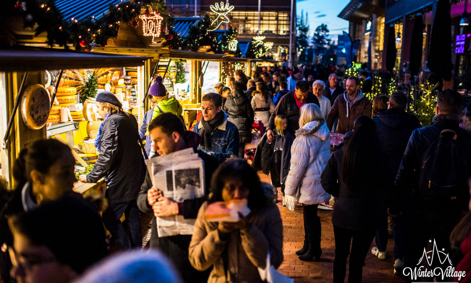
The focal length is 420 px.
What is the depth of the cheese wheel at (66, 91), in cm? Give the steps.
Edges: (57, 91), (76, 91)
Physical size ≈ 34.2 cm
Size in pixels = 76 - 57 = 19 px
Distance = focal length × physical size / size in pixels = 420 × 34.2 / 19 = 756.0 cm
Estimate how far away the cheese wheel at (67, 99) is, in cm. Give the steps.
Edges: (57, 99), (76, 98)
Physical size ≈ 32.8 cm
Size in pixels = √((76 - 57)² + (99 - 98)²) = 19 px
Distance = focal length × physical size / size in pixels = 420 × 32.8 / 19 = 725.1 cm
